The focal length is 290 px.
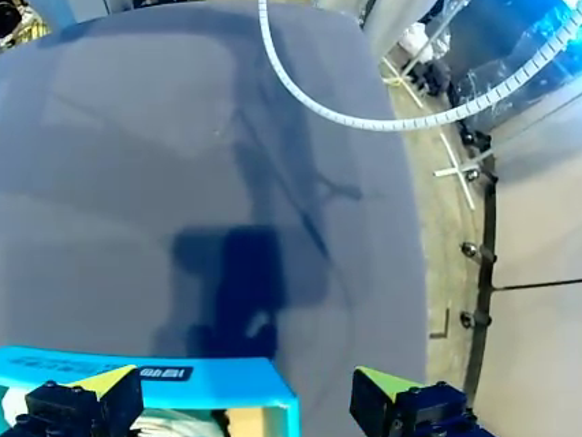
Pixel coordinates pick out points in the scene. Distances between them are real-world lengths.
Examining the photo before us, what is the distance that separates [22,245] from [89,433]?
0.383 metres

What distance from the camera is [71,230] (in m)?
0.293

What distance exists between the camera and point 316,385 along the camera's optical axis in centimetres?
30.9

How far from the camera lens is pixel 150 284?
29.9 cm

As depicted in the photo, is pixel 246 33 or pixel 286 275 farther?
pixel 246 33

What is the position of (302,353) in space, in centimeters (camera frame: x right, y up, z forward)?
(1.7, -15.8, 31.6)

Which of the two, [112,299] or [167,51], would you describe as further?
[167,51]

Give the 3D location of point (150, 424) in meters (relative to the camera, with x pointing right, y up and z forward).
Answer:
(-0.130, -0.195, 0.201)

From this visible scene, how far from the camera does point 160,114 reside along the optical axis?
0.363m

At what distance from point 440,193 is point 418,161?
20.2 cm

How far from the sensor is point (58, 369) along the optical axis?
0.175 m

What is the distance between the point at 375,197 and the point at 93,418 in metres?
0.395

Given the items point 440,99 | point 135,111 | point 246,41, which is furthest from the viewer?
point 440,99

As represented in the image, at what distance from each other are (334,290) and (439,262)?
1.187 metres

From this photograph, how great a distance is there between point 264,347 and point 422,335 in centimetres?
22.8

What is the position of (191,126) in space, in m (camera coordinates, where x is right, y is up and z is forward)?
(-0.130, 0.130, 0.367)

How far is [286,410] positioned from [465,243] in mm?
1506

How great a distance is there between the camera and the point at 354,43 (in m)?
0.493

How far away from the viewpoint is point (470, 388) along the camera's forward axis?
1142mm

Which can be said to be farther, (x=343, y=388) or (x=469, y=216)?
(x=469, y=216)

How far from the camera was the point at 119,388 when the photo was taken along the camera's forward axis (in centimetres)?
7.2

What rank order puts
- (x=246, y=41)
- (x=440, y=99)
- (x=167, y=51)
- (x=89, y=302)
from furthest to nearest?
(x=440, y=99) → (x=246, y=41) → (x=167, y=51) → (x=89, y=302)

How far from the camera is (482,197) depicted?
1.520 metres
